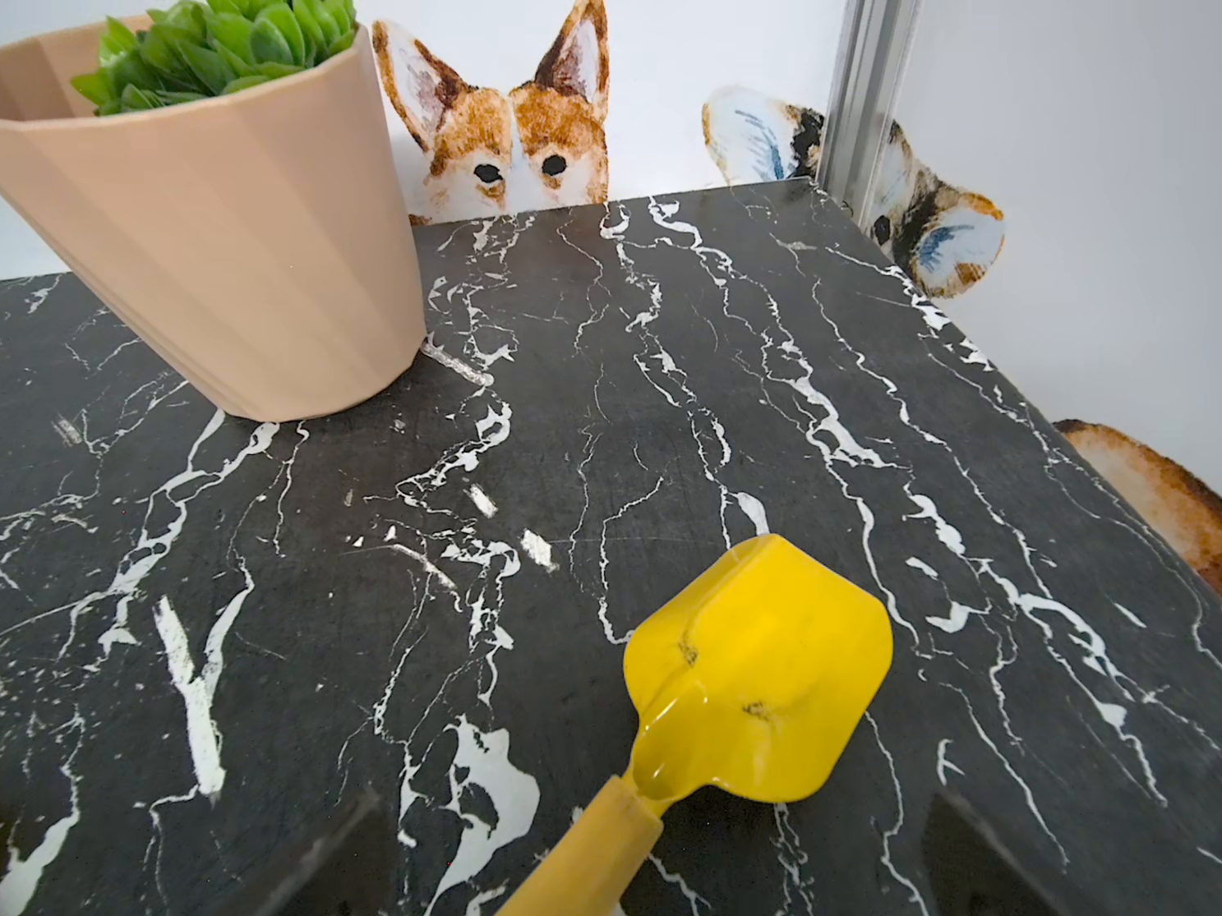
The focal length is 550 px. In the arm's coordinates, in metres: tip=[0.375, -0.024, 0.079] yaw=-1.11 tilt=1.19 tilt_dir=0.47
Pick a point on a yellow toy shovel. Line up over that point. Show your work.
Yellow toy shovel: pixel (757, 673)
Where the gripper would land: (667, 889)
Error right in the picture ~ 0.026 m
Error up in the picture ~ 0.043 m
Picture right, in the arm's axes = (cos(yaw), sin(yaw)) = (cos(-1.11), sin(-1.11)) = (0.445, -0.896)
Picture up, in the arm's axes = (-sin(yaw), cos(yaw)) = (0.896, 0.445)
Move = error right * picture right + error up * picture up = 0.026 * (0.445, -0.896) + 0.043 * (0.896, 0.445) = (0.050, -0.004) m
New position = tip + move = (0.375, -0.024) + (0.050, -0.004) = (0.425, -0.028) m
Distance to move = sqrt(0.050**2 + (-0.004)**2) = 0.050 m
Already lined up (within 0.02 m)? 0.050 >= 0.02, so no
